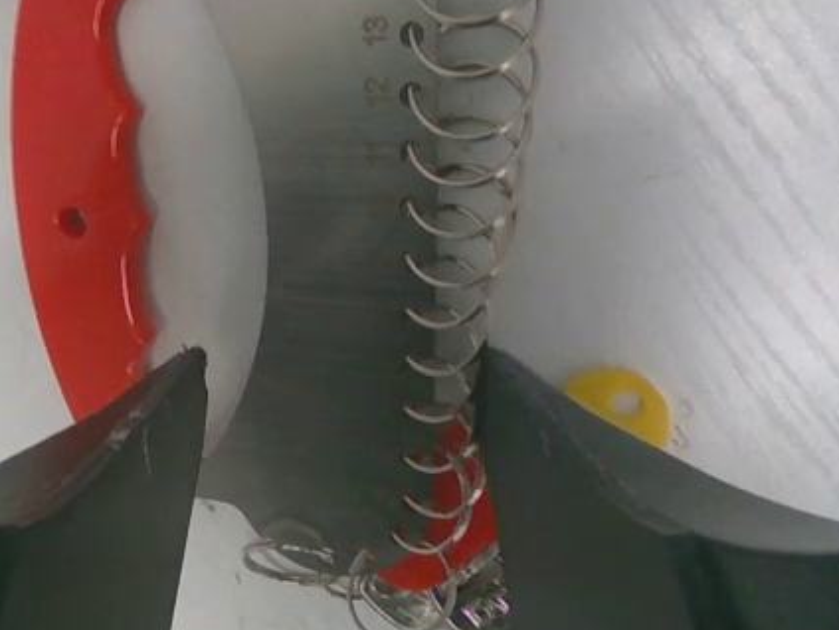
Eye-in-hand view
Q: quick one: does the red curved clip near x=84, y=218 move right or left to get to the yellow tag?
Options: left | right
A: right
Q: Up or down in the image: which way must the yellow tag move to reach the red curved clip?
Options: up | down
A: up
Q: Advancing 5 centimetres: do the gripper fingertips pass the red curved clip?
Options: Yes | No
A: Yes
